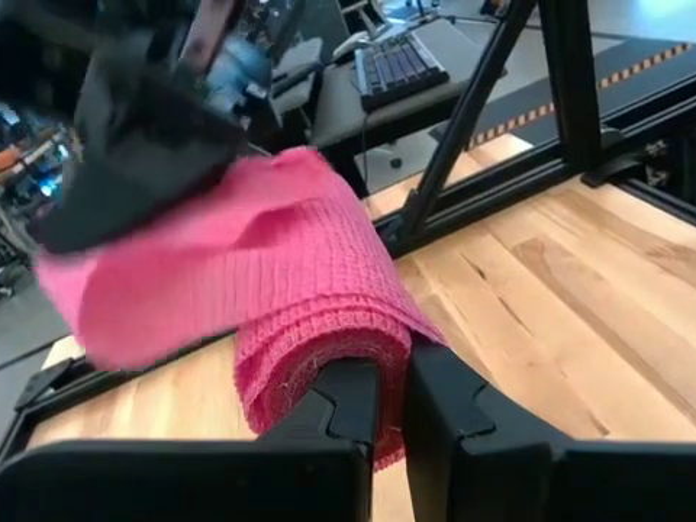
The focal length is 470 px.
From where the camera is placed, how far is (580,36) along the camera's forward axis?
46.9cm

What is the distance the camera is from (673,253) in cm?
40.5

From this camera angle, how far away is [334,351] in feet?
0.288

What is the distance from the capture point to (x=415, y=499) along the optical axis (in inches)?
3.25

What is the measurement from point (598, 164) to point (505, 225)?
5.22 inches

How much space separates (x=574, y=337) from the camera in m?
0.374

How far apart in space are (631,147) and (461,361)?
57.3 centimetres

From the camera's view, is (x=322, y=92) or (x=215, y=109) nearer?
(x=215, y=109)

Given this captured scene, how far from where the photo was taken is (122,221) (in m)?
0.147

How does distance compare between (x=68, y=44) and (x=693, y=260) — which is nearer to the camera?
(x=68, y=44)

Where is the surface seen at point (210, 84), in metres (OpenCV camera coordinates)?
(-0.052, -0.066, 0.177)

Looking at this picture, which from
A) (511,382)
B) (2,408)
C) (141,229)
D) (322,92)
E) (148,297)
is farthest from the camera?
(2,408)

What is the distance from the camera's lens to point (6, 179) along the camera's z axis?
3792 mm

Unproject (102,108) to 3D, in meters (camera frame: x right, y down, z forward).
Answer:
(-0.087, -0.054, 0.165)

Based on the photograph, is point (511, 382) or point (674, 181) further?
point (674, 181)

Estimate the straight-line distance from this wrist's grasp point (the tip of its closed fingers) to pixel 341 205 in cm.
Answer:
4.7

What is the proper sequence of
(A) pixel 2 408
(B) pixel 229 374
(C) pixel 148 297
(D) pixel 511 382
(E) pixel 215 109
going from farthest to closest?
(A) pixel 2 408 → (B) pixel 229 374 → (D) pixel 511 382 → (E) pixel 215 109 → (C) pixel 148 297

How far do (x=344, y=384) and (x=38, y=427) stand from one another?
0.634 m

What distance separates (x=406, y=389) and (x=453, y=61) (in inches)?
35.94

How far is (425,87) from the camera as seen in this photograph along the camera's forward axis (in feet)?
2.676

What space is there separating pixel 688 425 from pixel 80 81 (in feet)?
1.261

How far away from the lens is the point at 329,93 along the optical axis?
41.78 inches

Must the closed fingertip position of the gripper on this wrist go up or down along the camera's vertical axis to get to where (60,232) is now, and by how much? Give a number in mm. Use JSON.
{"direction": "up", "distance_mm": 29}

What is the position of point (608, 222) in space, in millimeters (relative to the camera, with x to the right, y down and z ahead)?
(259, -38, 467)

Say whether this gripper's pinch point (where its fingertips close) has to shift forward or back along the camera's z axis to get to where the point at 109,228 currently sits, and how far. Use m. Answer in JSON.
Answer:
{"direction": "forward", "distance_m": 0.035}

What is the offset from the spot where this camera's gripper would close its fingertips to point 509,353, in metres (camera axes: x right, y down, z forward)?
(0.123, 0.055, 0.275)

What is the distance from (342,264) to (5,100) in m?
0.191
